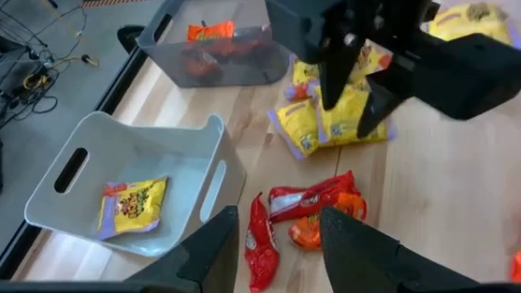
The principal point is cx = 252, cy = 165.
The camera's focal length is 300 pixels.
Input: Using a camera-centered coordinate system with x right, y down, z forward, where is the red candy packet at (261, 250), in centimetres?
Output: (0.8, 7.4, 26.5)
